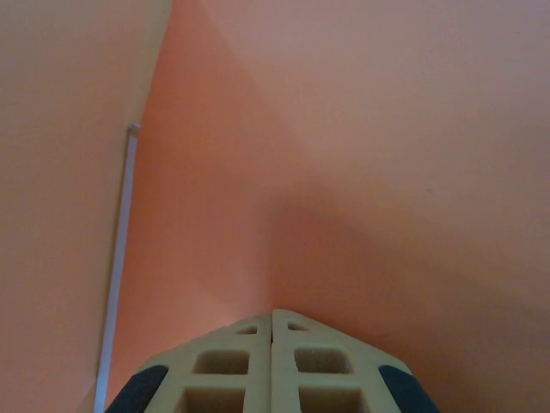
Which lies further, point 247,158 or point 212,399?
point 247,158

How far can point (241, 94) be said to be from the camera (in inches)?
3.63

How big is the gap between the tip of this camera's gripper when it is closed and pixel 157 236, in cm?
5.4

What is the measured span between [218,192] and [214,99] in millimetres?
27

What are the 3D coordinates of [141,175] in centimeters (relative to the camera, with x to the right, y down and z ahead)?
(-4.8, -1.0, 12.2)

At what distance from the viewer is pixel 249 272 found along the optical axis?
0.317ft

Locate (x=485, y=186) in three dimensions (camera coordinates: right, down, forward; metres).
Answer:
(0.038, -0.003, 0.060)

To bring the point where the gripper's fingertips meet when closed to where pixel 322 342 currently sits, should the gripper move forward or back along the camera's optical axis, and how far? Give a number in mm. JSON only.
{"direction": "back", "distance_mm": 21}

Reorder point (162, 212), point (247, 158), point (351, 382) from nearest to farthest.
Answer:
point (351, 382), point (247, 158), point (162, 212)

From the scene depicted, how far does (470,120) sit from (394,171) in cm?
1.6

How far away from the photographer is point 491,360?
6.1 centimetres

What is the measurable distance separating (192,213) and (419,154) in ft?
0.232

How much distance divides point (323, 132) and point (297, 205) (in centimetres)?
1.9

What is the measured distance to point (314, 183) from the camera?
0.266ft

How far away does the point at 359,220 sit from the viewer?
75mm

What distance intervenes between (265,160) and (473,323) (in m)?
0.058

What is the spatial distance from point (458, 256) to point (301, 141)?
0.042m

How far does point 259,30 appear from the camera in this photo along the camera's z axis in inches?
3.41

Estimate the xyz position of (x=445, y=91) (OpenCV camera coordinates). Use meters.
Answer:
(0.032, -0.021, 0.063)

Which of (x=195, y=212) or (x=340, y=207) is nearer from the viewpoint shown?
(x=340, y=207)

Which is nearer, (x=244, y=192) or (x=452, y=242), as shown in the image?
(x=452, y=242)

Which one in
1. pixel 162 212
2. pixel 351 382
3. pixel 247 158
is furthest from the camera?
pixel 162 212

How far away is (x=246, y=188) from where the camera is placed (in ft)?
0.310

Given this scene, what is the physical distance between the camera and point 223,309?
10.4cm

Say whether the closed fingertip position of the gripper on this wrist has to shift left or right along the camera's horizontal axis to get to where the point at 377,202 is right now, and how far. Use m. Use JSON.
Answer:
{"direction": "right", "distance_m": 0.022}

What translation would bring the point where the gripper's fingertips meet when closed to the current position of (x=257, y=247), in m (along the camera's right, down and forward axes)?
(-0.005, -0.022, 0.000)

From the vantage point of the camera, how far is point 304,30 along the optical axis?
0.079 metres
